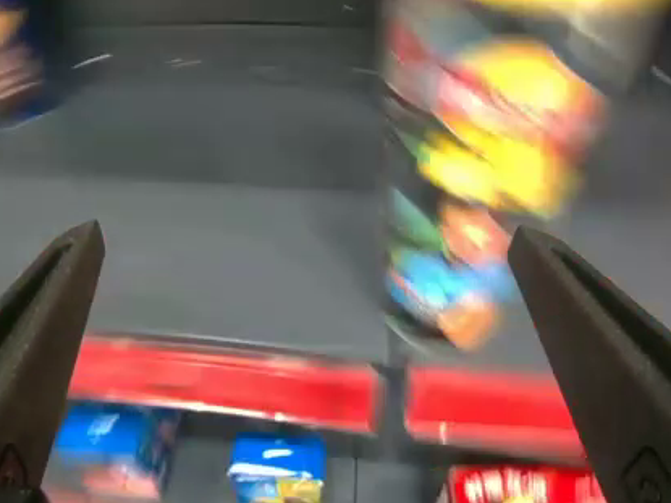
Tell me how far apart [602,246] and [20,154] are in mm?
431

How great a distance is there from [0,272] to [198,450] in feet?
1.26

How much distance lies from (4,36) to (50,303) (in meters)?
0.43

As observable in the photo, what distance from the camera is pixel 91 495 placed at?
0.51 m

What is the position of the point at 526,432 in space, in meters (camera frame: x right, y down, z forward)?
(0.105, 0.101, 0.306)

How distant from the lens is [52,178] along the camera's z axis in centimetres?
37.9

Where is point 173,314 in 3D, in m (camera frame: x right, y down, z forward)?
(-0.097, 0.038, 0.308)

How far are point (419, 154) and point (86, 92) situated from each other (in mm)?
355

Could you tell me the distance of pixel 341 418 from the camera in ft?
1.02

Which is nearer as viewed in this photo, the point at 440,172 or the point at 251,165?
the point at 440,172

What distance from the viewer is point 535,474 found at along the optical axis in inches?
21.36

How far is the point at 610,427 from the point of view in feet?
0.30

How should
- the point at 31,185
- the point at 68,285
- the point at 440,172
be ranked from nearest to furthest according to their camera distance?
1. the point at 68,285
2. the point at 440,172
3. the point at 31,185

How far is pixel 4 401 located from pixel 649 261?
370mm

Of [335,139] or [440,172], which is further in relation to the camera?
[335,139]

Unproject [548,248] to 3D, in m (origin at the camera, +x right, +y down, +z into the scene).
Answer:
(0.044, -0.001, 0.116)

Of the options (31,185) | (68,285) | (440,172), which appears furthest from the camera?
(31,185)

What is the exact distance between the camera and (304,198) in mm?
371

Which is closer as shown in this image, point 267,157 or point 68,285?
point 68,285

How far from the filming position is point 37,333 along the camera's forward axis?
0.266 ft

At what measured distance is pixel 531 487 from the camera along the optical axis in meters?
0.53

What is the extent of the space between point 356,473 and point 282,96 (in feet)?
1.44

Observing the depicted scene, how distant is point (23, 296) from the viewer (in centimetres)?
8.7
